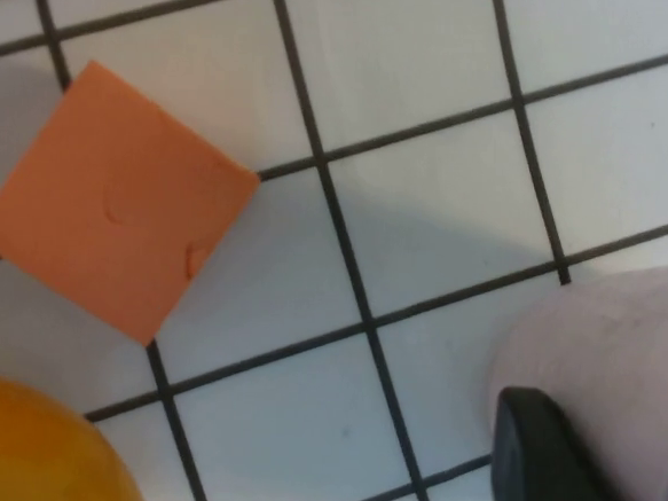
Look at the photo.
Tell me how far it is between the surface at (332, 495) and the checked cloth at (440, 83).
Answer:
0.123 m
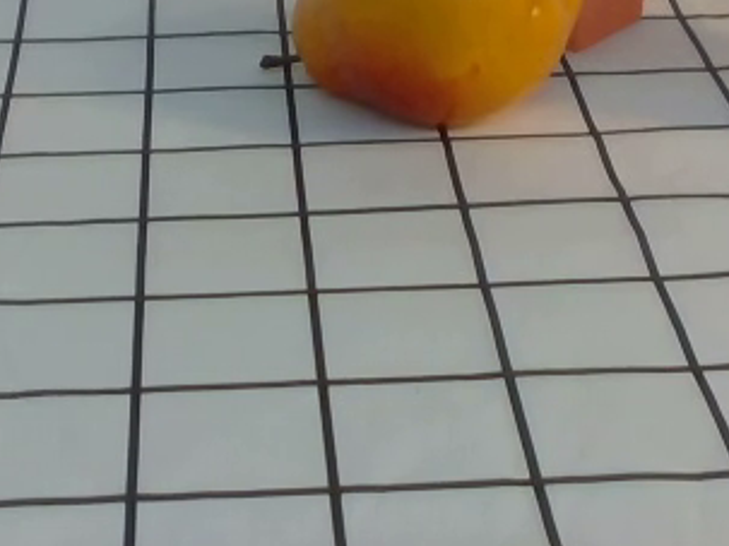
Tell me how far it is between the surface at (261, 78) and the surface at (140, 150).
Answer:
0.061 m
